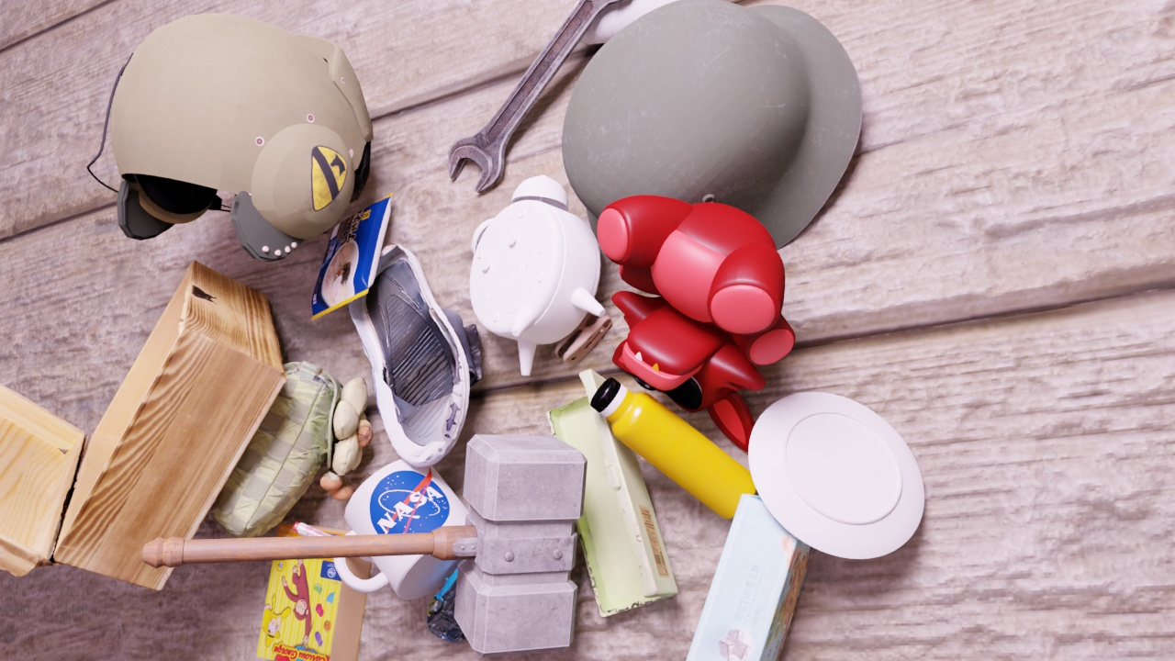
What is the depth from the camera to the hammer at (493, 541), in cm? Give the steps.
Opposite edges: (141, 555), (575, 583)
True size parallel to the image plane: about 33.4 cm
Size in pixels = sqrt((575 - 141)^2 + (583 - 555)^2) = 435 px
Focal length: about 840 px
Distance from the camera = focal length * true size / size in pixels = 840 * 33.4 / 435 = 64.5 cm
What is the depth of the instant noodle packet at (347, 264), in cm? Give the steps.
Opposite edges: (390, 196), (313, 318)
True size parallel to the image plane: about 15.1 cm
Size in pixels = sqrt((390 - 313)^2 + (318 - 196)^2) = 144 px
Distance from the camera = focal length * true size / size in pixels = 840 * 15.1 / 144 = 88.1 cm
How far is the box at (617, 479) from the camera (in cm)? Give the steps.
Opposite edges: (580, 373), (647, 604)
True size parallel to the image plane: about 20.0 cm
Size in pixels = sqrt((647 - 580)^2 + (604 - 373)^2) = 241 px
Distance from the camera = focal length * true size / size in pixels = 840 * 20.0 / 241 = 69.7 cm
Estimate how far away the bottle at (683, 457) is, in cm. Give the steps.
Opposite edges: (596, 389), (740, 498)
True size parallel to the image plane: about 14.2 cm
Size in pixels = sqrt((740 - 596)^2 + (498 - 389)^2) = 181 px
Distance from the camera = focal length * true size / size in pixels = 840 * 14.2 / 181 = 65.9 cm
